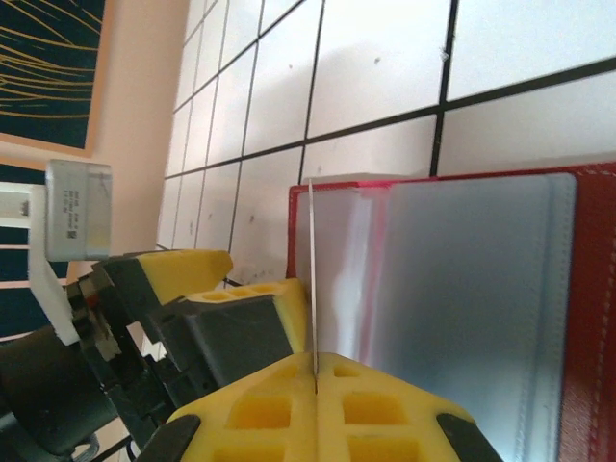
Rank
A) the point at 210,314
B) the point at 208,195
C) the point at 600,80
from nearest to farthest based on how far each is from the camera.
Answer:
the point at 600,80 < the point at 210,314 < the point at 208,195

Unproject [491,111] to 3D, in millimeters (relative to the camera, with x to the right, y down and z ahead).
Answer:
(61, -41, 125)

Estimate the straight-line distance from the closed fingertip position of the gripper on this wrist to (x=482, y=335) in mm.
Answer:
54

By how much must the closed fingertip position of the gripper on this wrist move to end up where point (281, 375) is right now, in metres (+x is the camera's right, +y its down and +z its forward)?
(-0.008, -0.005, -0.014)

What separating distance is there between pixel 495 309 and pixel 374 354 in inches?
2.22

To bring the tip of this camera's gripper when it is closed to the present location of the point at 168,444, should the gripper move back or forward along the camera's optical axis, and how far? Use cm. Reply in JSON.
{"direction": "back", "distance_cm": 3.7}

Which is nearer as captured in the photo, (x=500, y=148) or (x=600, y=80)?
(x=600, y=80)

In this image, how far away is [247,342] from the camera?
0.510 ft

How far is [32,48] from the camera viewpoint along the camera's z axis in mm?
538

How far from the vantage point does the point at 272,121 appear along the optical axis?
0.883 ft

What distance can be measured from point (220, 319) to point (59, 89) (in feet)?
1.907

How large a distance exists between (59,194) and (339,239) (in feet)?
0.393

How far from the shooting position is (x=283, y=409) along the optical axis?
0.231 feet

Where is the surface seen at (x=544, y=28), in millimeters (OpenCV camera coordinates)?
(71, -62, 113)

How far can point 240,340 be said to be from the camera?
15.3cm

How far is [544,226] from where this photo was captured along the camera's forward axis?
0.333 ft

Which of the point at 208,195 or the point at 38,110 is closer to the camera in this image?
the point at 208,195

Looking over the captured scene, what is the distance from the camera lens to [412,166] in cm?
15.2

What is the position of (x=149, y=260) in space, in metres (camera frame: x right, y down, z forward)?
(-0.103, 0.016, 0.247)

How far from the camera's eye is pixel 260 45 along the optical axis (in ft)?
1.000

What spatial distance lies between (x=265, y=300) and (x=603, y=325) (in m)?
0.112

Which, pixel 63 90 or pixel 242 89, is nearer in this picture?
pixel 242 89

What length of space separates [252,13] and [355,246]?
0.871ft

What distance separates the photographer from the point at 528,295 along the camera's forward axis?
0.103 m

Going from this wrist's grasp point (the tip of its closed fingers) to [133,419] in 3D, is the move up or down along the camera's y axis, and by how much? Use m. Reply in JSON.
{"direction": "down", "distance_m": 0.040}

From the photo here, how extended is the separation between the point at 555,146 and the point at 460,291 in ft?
0.164

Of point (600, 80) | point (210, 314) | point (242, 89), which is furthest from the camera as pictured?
point (242, 89)
